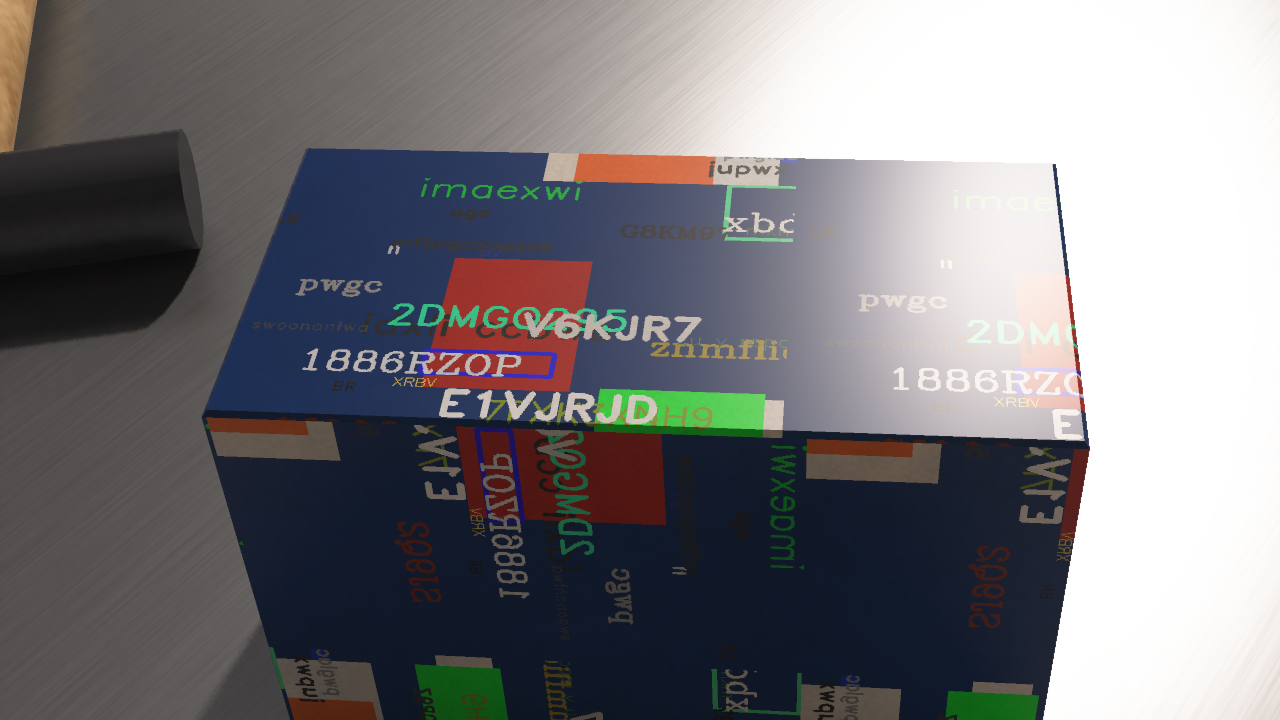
The box @ (x=657, y=437) has a depth from the camera of 10.2 inches.
Pixel (x=786, y=351) has a depth from the camera of 10.5 inches.
Pixel (x=757, y=538) has a depth from the camera of 10.7 inches.
Pixel (x=1055, y=186) has a depth from the camera of 11.6 inches.
Pixel (x=990, y=232) has a depth from the camera of 11.3 inches.
Pixel (x=453, y=222) has a depth from the camera of 11.6 inches.
Along the camera's viewing axis, pixel (x=419, y=626) is 11.5 inches out.
Judging by eye, pixel (x=522, y=592) is 11.2 inches from the camera.
